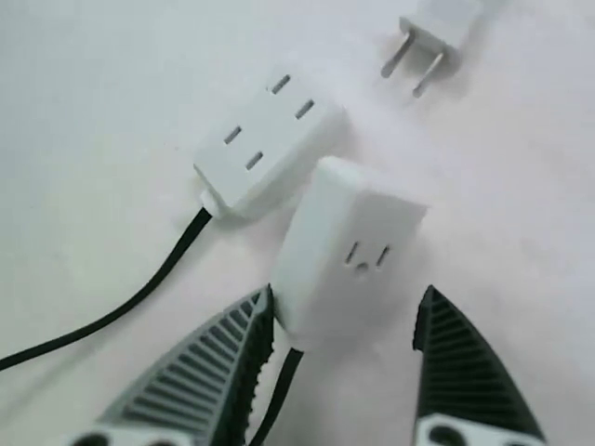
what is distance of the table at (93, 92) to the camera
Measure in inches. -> 7.0 in
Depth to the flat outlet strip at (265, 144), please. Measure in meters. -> 0.135 m
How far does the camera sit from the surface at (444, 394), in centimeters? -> 9.0 cm
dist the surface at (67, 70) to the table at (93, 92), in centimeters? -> 1.8 cm
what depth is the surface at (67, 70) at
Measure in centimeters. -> 18.1 cm
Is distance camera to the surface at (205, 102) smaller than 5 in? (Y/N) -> N
